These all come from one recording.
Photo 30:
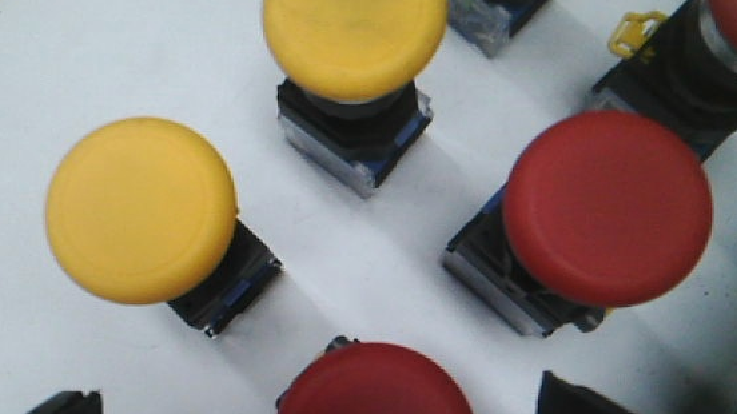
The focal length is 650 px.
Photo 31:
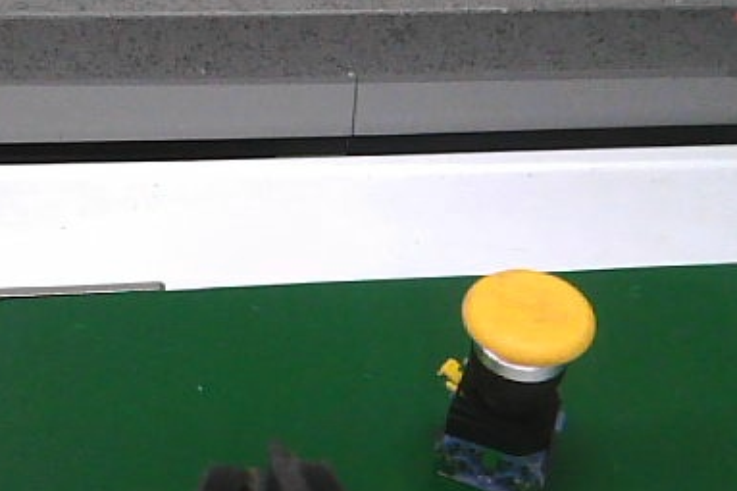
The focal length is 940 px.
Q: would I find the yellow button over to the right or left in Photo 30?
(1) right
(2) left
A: 2
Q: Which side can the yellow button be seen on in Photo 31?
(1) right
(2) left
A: 1
